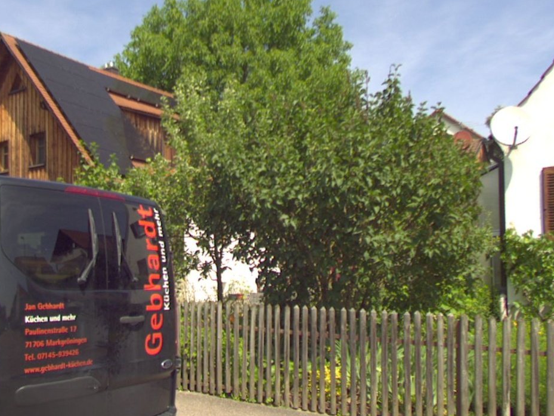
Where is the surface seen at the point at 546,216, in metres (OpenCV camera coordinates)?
(5.04, 0.19, 12.43)

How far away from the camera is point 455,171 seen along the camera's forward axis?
6.25 metres

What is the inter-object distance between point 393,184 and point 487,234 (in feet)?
4.03

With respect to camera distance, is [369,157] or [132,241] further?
[369,157]

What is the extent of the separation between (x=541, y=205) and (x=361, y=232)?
753cm

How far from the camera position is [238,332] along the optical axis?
624 centimetres

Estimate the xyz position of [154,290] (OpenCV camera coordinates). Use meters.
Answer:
(-0.82, 0.54, 3.92)

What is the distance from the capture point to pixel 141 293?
3710 millimetres

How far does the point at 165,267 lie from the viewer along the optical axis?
159 inches

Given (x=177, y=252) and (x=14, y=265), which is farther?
(x=177, y=252)

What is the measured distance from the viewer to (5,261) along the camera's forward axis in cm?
293

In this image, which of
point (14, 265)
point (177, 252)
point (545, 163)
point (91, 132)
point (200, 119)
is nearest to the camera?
point (14, 265)

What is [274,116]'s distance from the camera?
7.92m

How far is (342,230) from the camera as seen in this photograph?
667 cm

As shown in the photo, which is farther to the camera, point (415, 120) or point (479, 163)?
point (415, 120)

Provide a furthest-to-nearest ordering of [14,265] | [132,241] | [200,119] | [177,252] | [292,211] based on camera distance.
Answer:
[200,119]
[292,211]
[177,252]
[132,241]
[14,265]

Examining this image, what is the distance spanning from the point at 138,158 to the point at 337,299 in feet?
47.2

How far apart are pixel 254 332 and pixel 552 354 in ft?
8.84

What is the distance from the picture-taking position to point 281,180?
6.56m

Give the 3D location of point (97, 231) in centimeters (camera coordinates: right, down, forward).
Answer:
(-107, 13, 342)

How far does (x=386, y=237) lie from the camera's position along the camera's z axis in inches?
252

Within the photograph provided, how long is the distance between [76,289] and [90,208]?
50cm

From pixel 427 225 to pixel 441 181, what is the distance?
2.21ft
